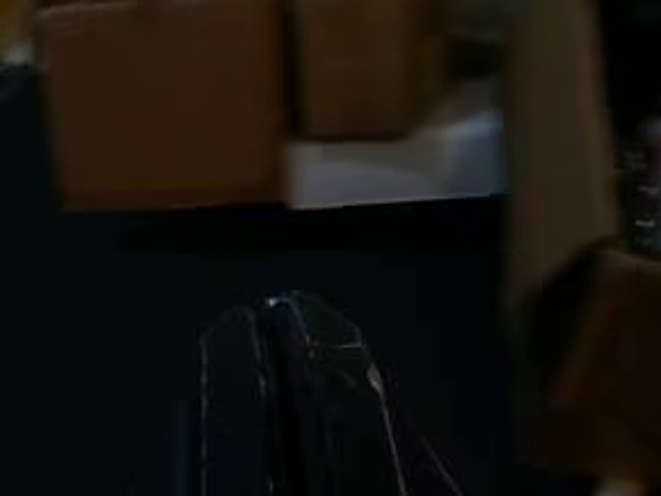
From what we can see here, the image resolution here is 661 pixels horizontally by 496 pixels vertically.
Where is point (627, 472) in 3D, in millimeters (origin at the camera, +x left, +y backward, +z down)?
(-256, -869, 195)

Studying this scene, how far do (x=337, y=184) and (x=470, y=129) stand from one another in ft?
0.480

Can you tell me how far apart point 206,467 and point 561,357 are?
2.278 ft

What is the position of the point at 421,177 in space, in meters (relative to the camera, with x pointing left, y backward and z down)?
(-0.092, -0.993, -0.074)

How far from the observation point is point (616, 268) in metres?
0.643

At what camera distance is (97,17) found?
35.26 inches

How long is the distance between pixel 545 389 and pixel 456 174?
10.99 inches

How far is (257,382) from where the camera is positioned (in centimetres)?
8.4

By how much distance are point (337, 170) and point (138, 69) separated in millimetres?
233

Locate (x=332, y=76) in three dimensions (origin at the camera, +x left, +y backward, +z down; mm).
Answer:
(-1, -948, -173)

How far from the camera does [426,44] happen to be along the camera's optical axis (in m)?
0.982

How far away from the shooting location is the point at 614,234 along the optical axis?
661mm

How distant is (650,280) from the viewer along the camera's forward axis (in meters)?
0.636

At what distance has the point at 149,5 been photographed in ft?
2.927

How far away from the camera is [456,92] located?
1.031 meters

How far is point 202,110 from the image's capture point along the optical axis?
37.52 inches
